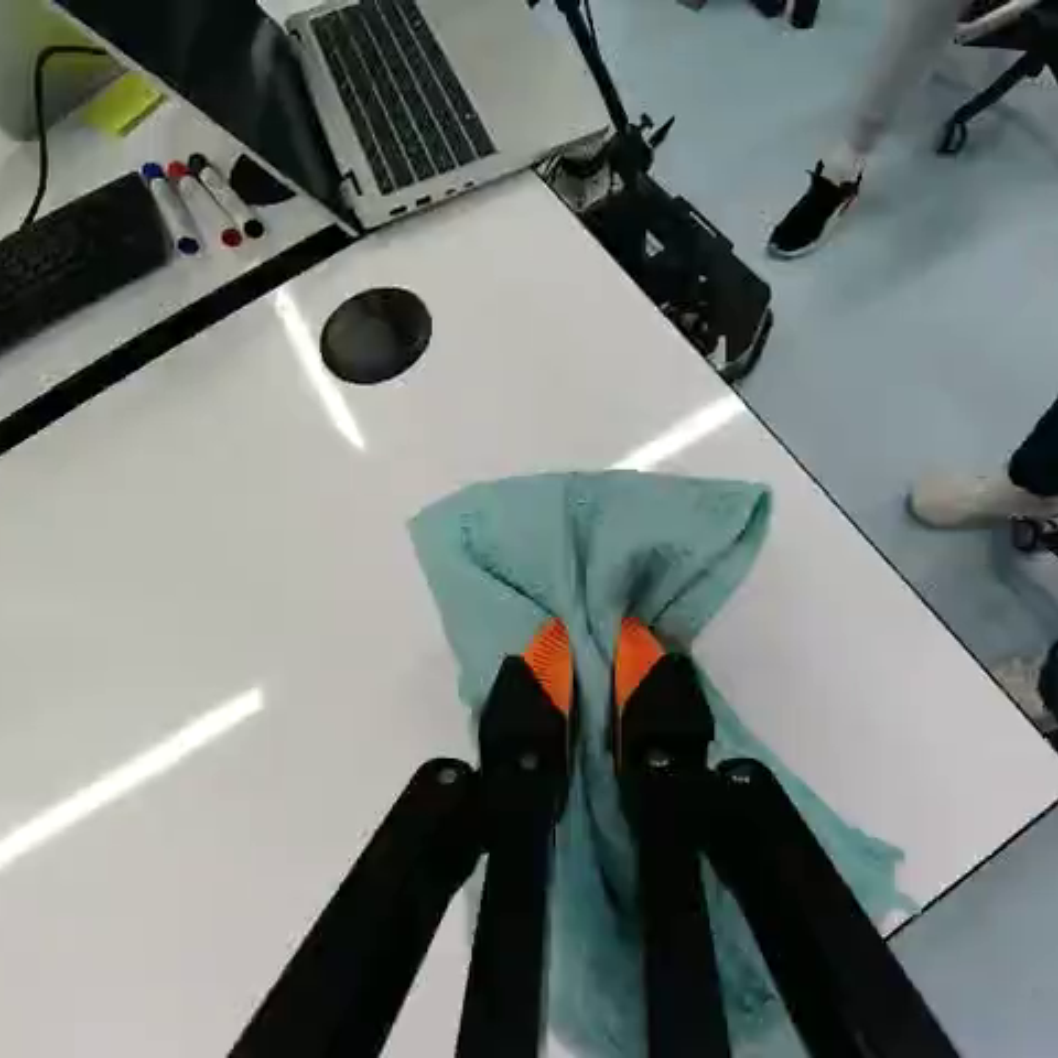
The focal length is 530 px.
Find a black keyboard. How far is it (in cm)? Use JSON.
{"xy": [419, 126], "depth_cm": 44.6}
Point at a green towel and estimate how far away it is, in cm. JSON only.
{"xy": [585, 549], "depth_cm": 17.2}
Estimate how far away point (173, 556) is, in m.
0.368
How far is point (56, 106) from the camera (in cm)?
51.7
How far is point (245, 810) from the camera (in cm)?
31.0
